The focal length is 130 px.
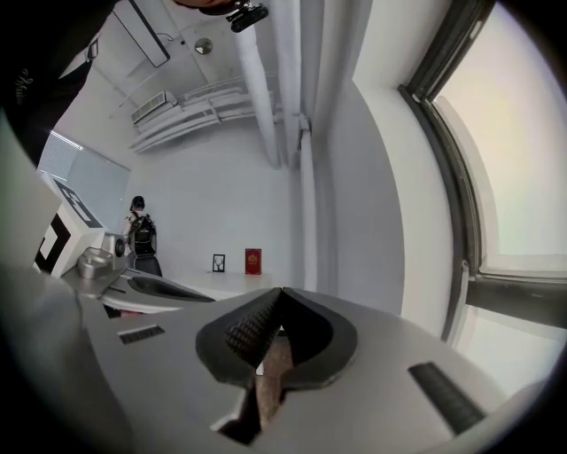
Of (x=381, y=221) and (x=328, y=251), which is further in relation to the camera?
(x=328, y=251)

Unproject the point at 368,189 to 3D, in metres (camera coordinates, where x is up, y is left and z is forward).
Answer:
(0.138, -0.336, 0.475)

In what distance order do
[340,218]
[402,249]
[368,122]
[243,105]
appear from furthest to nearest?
[243,105] > [340,218] > [368,122] > [402,249]

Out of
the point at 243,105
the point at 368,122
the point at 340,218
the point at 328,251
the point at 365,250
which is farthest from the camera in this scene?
the point at 243,105

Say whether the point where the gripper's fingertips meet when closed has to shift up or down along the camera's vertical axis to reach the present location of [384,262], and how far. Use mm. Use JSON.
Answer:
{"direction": "down", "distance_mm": 73}

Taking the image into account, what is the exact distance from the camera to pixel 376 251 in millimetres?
422

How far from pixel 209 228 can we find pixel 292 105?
152.6cm

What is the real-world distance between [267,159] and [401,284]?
1759mm

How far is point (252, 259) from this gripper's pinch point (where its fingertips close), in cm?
139.3

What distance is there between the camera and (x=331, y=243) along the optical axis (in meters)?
1.115

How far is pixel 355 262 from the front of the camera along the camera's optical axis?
614 mm

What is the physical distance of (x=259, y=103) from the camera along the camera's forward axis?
719 millimetres

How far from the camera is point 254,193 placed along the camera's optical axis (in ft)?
5.111

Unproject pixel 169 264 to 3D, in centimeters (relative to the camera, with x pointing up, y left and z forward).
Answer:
(-57.5, 160.5, 151.3)

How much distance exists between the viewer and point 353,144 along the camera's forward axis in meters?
0.555

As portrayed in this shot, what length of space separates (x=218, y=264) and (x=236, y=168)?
124.0 cm

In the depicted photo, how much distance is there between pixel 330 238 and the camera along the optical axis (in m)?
1.164

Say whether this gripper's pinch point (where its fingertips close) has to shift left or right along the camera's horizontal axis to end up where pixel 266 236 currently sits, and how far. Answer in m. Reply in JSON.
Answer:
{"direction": "left", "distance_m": 0.184}

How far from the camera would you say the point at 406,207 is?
0.294 meters

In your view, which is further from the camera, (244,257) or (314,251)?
(244,257)

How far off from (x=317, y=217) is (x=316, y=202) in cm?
16.5

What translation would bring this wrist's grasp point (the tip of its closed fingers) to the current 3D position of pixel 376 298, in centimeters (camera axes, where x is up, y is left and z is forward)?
(-21.7, -34.6, 28.6)

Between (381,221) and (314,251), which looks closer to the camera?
(381,221)

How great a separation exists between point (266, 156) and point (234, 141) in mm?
605

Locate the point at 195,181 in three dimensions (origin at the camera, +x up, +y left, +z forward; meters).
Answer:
(0.611, 1.266, 1.677)

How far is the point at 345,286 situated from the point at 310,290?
0.249 m

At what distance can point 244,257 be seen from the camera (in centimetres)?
144.0
